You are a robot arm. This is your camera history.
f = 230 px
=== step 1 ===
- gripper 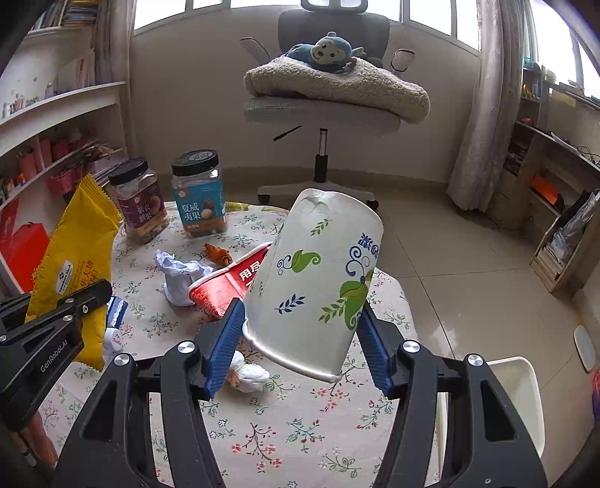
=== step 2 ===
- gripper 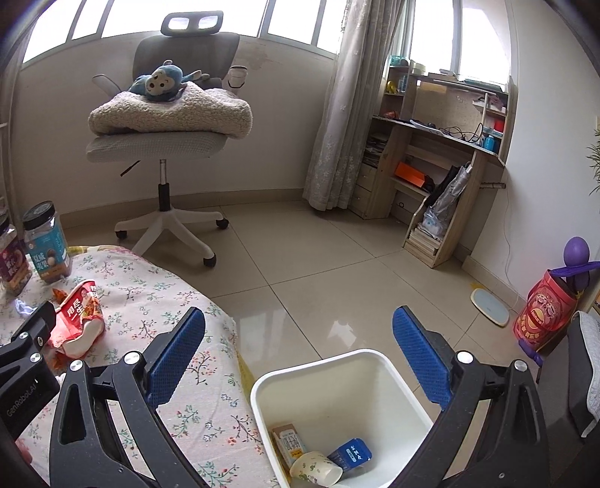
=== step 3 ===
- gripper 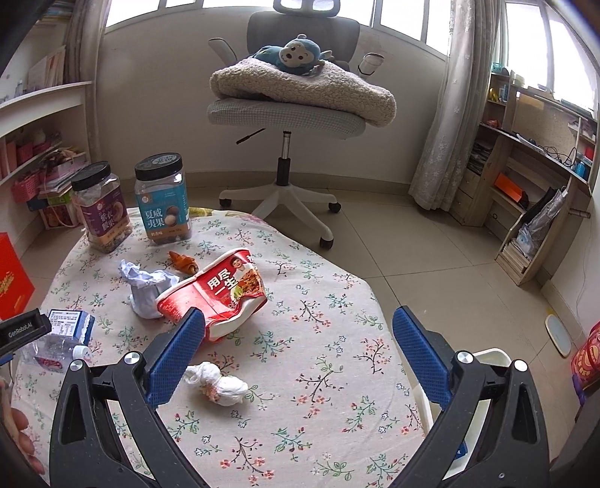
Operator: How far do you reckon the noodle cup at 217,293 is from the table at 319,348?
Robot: 6 in
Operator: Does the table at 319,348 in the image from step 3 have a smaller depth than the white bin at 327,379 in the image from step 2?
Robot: yes
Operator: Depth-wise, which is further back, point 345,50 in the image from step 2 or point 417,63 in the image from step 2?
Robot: point 417,63 in the image from step 2
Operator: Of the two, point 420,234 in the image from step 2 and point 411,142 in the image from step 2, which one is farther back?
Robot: point 411,142 in the image from step 2
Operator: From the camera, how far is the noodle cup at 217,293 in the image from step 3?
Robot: 11 in
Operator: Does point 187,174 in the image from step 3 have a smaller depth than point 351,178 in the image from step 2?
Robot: yes
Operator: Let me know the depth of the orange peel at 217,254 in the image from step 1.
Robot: 15 in
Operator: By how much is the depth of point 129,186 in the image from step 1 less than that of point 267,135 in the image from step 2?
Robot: 37 in
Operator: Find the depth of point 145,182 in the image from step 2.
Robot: 41 in
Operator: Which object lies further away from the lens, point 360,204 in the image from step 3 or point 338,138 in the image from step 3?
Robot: point 360,204 in the image from step 3
